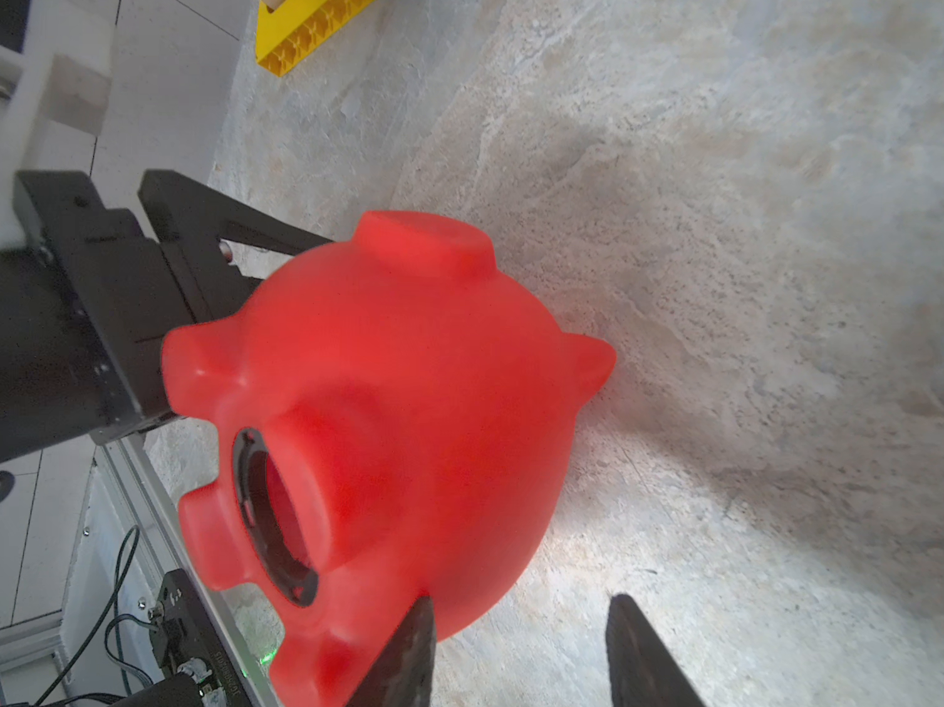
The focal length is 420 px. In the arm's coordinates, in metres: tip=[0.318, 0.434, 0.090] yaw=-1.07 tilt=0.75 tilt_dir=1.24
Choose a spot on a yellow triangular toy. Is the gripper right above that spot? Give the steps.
Yellow triangular toy: at (316, 20)
Spot straight below the gripper: (626, 533)
Error right in the image ≈ -0.174 m
Error up in the image ≈ 0.249 m
Image right, in the arm's axes = (cos(yaw), sin(yaw)) = (cos(-1.07), sin(-1.07)) = (0.480, -0.877)
Image up, in the arm's axes = (-sin(yaw), cos(yaw)) = (0.877, 0.480)
Move = error right × image right + error up × image up = -0.174 × (0.480, -0.877) + 0.249 × (0.877, 0.480) = (0.135, 0.272) m
New position = tip + move = (0.318, 0.434) + (0.135, 0.272) = (0.453, 0.706) m
Distance to move = √(0.135² + 0.272²) = 0.304 m
Lined up (within 0.02 m)? 0.304 ≥ 0.02, so no
